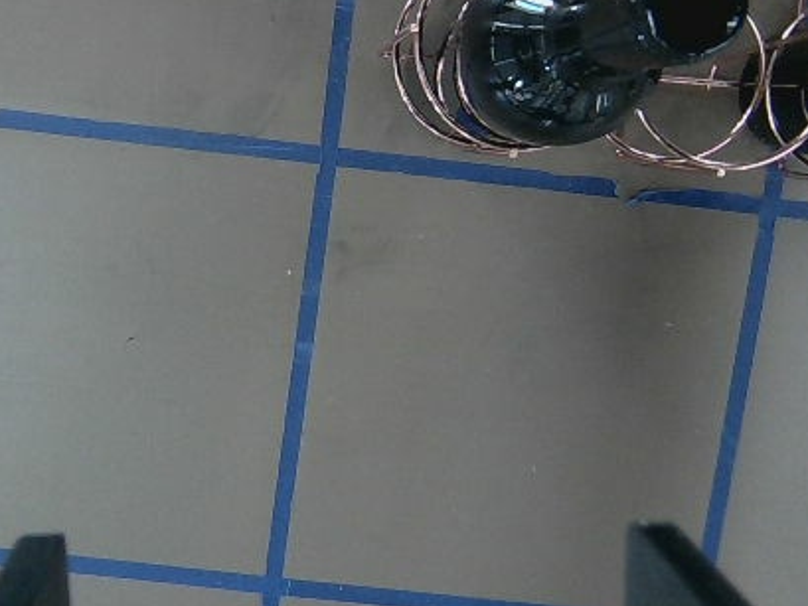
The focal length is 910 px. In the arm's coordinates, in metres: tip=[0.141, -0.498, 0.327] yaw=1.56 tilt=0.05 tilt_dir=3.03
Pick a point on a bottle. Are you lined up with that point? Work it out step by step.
Bottle: at (569, 34)
Spot straight below the gripper: (295, 292)
Gap right in the image ≈ 0.082 m
Gap up in the image ≈ 0.107 m
Image right, in the arm's axes = (cos(yaw), sin(yaw)) = (cos(1.56), sin(1.56)) = (0.011, 1.000)
Image up, in the arm's axes = (-sin(yaw), cos(yaw)) = (-1.000, 0.011)
Move = gap right × image right + gap up × image up = 0.082 × (0.011, 1.000) + 0.107 × (-1.000, 0.011) = (-0.106, 0.083) m
Target = tip + move = (0.141, -0.498) + (-0.106, 0.083) = (0.035, -0.415) m
Length of the move = √((-0.106)² + 0.083²) = 0.135 m
Lined up (within 0.02 m)? 0.135 ≥ 0.02, so no
